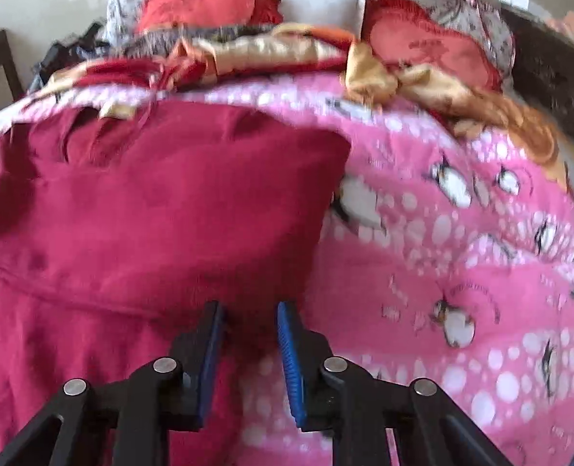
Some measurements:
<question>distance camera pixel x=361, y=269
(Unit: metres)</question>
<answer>0.188 metres</answer>
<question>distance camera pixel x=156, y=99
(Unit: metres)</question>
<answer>0.255 metres</answer>
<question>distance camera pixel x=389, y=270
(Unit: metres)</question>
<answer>0.190 metres</answer>
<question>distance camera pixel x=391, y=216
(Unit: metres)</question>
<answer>0.214 metres</answer>
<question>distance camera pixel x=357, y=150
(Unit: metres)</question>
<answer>0.242 metres</answer>
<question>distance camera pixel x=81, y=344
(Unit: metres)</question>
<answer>0.154 metres</answer>
